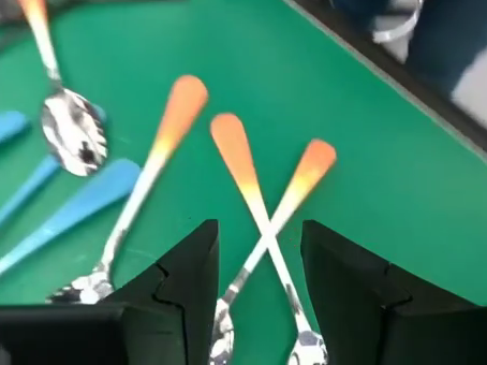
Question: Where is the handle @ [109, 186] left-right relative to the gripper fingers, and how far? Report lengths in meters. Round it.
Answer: 0.08 meters to the left

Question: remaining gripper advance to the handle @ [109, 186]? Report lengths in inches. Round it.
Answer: Around 4 inches

